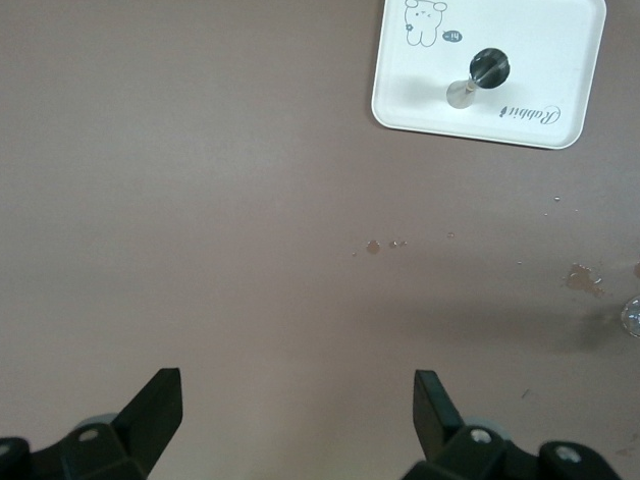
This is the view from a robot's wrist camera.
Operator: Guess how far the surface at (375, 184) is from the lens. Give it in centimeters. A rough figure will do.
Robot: Approx. 60 centimeters
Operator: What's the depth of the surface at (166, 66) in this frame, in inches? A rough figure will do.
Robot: Approx. 23 inches
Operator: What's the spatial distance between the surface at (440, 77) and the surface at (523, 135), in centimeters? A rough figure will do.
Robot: Approx. 15 centimeters
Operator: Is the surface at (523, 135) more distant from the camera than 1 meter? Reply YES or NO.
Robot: NO
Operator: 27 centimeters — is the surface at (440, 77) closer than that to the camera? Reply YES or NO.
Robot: NO
